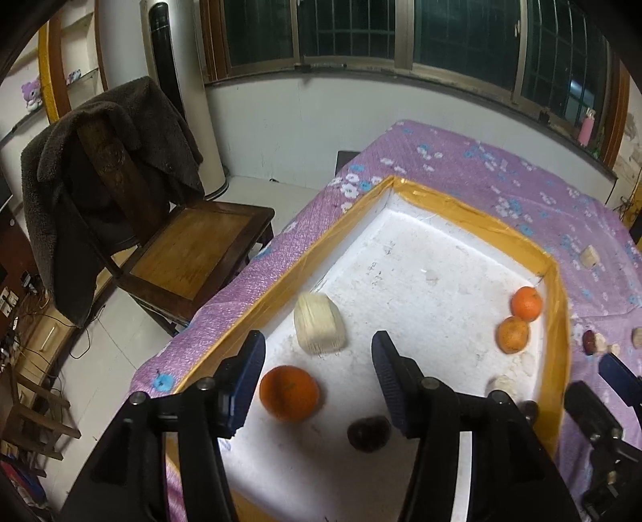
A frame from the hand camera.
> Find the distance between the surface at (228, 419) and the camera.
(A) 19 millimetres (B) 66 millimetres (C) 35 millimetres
(B) 66 millimetres
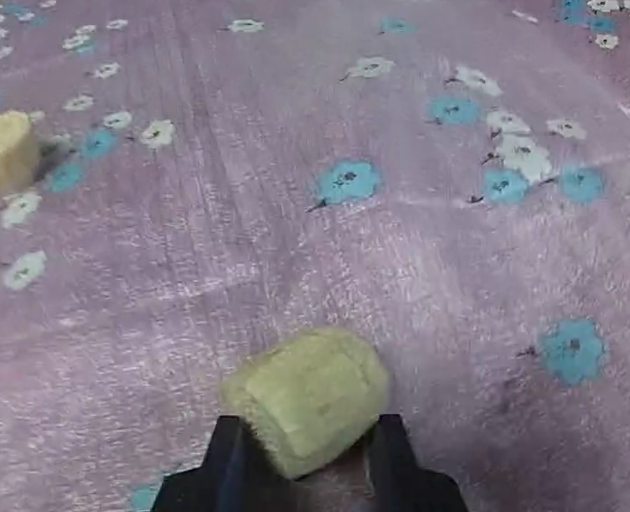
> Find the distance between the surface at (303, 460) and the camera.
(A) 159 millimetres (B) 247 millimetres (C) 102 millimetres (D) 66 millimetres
(C) 102 millimetres
